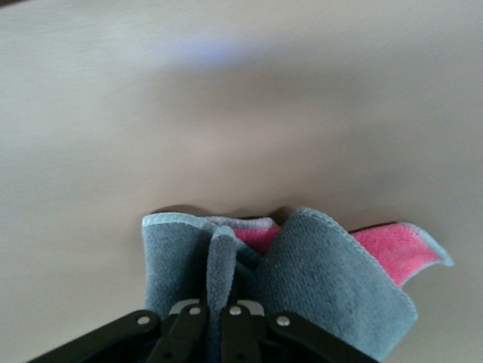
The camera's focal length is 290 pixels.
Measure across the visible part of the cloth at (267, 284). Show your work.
Real size ≈ 14.1 cm
Endpoints: (147, 285), (396, 284)
Apparent size = sqrt((396 - 147)^2 + (285 - 284)^2) = 249 px
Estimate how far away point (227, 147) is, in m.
0.153
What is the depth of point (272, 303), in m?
0.145
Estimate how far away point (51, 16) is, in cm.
12.5
